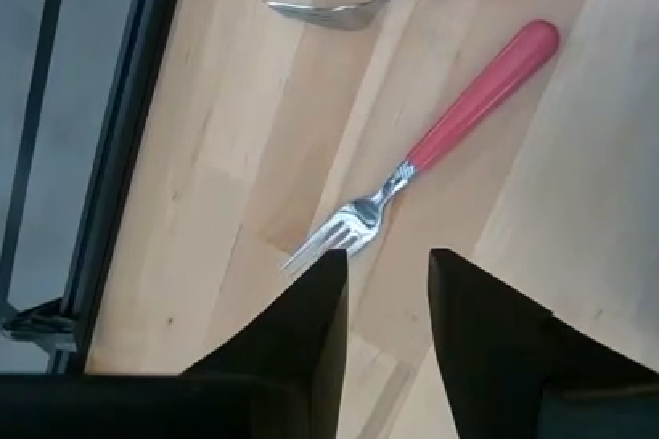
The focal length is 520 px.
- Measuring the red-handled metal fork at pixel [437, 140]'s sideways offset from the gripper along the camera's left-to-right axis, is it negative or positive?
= positive
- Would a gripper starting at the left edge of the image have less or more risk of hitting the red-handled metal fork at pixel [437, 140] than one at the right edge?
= less
